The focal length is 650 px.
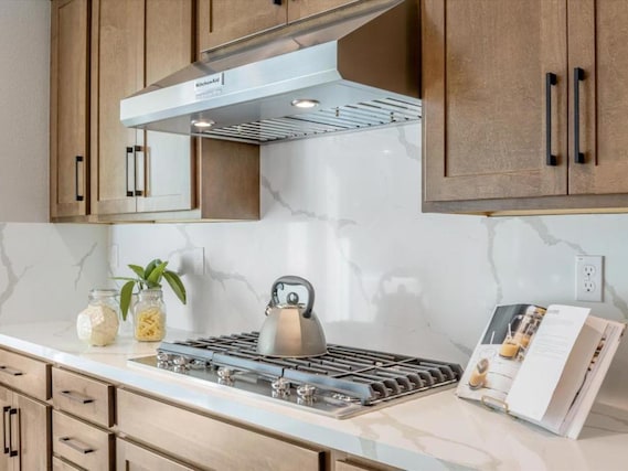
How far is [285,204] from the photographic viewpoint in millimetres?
2268

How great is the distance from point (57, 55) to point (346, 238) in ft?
5.53

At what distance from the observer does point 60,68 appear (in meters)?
2.85

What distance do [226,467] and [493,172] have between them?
0.89 metres

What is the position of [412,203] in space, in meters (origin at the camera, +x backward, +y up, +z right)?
(-1.88, 0.09, 0.28)

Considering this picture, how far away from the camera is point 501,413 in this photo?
137cm

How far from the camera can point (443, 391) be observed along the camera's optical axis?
158 cm

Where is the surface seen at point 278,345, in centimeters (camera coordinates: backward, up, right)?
(-177, -30, -10)

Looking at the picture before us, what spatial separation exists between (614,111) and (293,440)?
0.90 meters

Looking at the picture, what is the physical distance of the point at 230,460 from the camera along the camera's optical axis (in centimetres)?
149

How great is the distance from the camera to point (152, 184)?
230cm

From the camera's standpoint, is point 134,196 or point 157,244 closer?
point 134,196

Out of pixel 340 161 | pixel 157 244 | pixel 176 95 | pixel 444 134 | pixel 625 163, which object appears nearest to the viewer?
pixel 625 163

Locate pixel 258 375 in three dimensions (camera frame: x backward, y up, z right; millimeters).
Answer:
(-1651, -357, -141)

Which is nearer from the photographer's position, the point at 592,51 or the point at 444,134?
the point at 592,51

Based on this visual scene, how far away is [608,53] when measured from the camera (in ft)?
3.94

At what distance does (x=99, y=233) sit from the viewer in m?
3.15

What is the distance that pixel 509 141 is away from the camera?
1.33 m

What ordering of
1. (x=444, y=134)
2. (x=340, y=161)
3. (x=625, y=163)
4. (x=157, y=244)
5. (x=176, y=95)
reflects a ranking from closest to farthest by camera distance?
(x=625, y=163) → (x=444, y=134) → (x=176, y=95) → (x=340, y=161) → (x=157, y=244)

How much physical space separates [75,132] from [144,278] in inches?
28.6

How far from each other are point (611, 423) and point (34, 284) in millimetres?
2461

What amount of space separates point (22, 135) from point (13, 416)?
3.98ft

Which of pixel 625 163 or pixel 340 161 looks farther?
pixel 340 161
